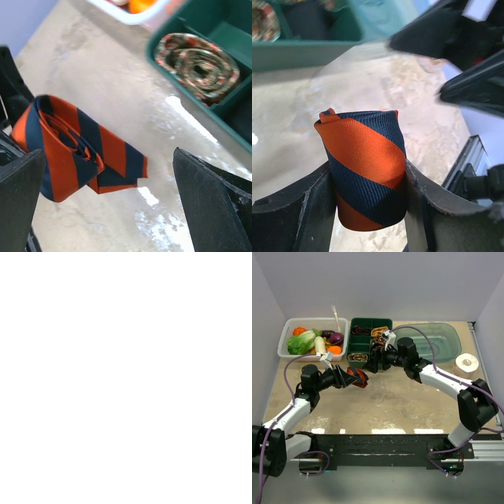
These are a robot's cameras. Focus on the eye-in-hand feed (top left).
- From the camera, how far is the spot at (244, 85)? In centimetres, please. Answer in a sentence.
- Measured from the camera, the spot at (244, 85) is 23.3 cm away.
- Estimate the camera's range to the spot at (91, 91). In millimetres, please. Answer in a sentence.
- The z-distance from the camera to the spot at (91, 91) is 414 mm.
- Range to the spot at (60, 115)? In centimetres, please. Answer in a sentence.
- From the viewpoint of this photo, the spot at (60, 115) is 20.9 cm away.
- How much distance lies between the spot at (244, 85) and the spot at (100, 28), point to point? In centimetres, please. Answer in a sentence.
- The real-world distance between the spot at (244, 85) and the spot at (100, 28) is approximately 31.5 cm.
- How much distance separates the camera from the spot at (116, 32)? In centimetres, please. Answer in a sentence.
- Measured from the camera, the spot at (116, 32) is 42.6 cm away.
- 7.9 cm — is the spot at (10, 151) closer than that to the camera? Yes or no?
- no
